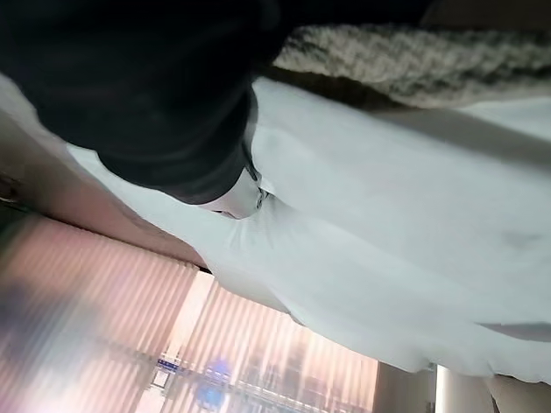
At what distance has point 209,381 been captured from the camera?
1.56 metres

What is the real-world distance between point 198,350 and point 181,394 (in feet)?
0.78

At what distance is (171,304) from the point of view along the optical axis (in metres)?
1.72

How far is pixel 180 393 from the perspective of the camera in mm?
1518

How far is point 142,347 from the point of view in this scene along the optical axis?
1.60 meters

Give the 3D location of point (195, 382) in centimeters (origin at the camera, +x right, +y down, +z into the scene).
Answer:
(-46.5, 103.0, 155.0)

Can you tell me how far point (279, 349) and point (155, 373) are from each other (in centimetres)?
74.0

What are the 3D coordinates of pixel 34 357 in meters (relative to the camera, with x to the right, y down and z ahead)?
(-1.409, 0.884, 1.509)

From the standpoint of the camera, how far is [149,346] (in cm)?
160.6

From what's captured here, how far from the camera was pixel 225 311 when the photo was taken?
5.740 feet

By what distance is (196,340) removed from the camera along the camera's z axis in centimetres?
165.2

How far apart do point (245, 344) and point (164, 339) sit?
0.50 meters

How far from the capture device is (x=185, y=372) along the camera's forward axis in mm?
1566

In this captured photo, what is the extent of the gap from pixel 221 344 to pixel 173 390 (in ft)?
1.15

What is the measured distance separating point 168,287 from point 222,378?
643 millimetres

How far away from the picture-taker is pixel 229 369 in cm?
160.0

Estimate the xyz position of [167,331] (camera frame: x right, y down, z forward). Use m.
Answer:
(-0.668, 0.774, 1.654)
